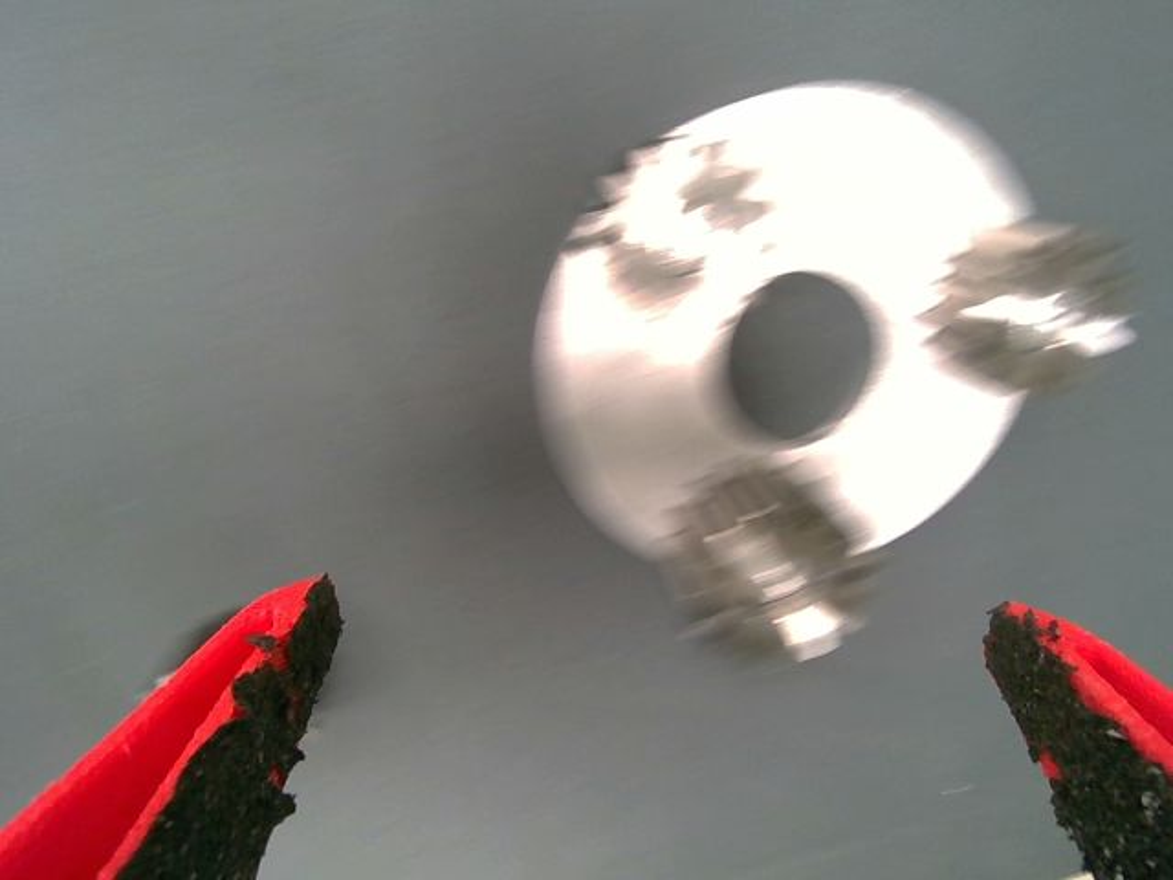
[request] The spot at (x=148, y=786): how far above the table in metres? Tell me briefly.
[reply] It's 0.130 metres up.
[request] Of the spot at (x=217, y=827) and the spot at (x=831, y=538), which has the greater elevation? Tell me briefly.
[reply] It's the spot at (x=217, y=827).
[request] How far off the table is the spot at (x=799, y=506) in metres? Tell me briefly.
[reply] It's 0.019 metres up.
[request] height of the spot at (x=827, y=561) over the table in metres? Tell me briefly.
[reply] It's 0.039 metres up.
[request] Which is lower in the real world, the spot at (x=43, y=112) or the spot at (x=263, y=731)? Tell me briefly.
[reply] It's the spot at (x=43, y=112).
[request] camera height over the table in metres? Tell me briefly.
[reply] It's 0.185 metres up.
